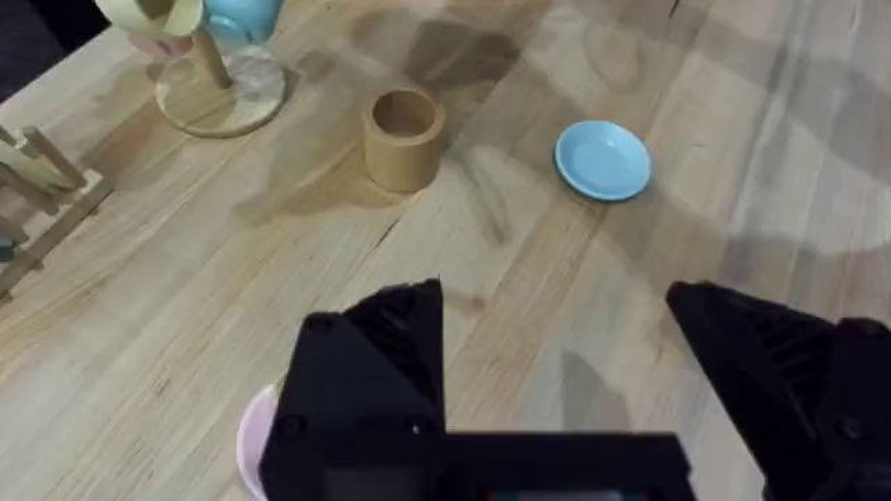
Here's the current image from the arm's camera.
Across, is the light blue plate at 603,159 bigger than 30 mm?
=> Yep.
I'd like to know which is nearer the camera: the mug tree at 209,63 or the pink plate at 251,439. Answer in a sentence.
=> Measured from the camera, the closer of the mug tree at 209,63 and the pink plate at 251,439 is the pink plate.
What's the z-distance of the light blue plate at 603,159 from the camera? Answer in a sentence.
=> The light blue plate at 603,159 sits 42.1 cm from the camera.
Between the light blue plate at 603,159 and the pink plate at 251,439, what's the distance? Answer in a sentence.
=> distance from the light blue plate at 603,159 to the pink plate at 251,439 is roughly 33.3 cm
